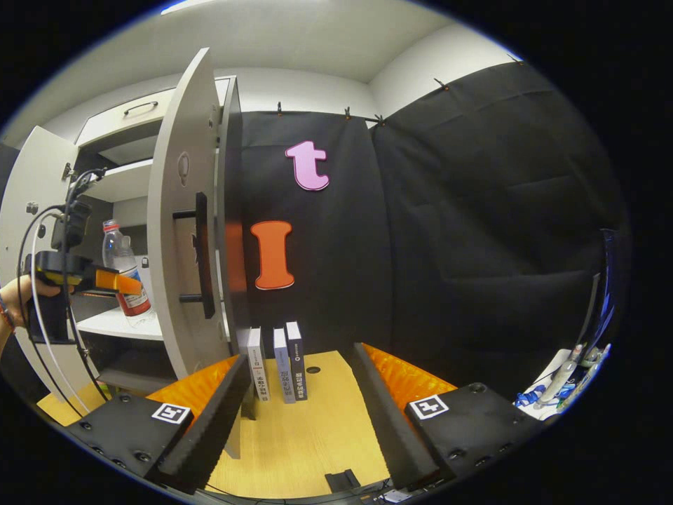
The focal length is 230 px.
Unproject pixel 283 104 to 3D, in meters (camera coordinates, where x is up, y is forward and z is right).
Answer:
(1.004, 1.029, -0.258)

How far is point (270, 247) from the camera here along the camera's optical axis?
35.90 inches

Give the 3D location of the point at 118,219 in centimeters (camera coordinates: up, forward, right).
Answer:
(14.9, 51.9, -78.1)

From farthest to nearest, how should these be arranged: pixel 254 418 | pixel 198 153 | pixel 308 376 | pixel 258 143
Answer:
pixel 258 143
pixel 308 376
pixel 254 418
pixel 198 153

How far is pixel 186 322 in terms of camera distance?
19.6 centimetres

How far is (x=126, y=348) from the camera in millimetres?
483

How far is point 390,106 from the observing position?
4.708 ft

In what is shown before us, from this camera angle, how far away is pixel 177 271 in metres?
0.195

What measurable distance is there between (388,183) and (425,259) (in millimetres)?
472

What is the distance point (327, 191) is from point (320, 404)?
98.2cm

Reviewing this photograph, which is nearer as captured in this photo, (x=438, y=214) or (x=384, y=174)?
(x=438, y=214)

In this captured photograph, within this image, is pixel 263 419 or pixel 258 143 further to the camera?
pixel 258 143

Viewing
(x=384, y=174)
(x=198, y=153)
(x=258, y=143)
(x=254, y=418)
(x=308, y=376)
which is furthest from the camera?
(x=384, y=174)

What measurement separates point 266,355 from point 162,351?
467mm

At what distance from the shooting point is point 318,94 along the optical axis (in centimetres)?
125.3

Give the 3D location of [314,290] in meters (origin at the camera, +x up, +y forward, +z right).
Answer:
(-0.189, 0.977, -0.095)

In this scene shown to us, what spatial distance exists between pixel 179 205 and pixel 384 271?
985mm

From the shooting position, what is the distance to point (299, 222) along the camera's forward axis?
3.156 ft

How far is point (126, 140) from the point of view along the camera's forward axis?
1.185ft

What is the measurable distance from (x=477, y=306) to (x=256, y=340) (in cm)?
83.7

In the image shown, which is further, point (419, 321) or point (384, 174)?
point (384, 174)

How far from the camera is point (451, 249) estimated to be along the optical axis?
0.867m

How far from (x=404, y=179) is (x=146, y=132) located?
43.27 inches
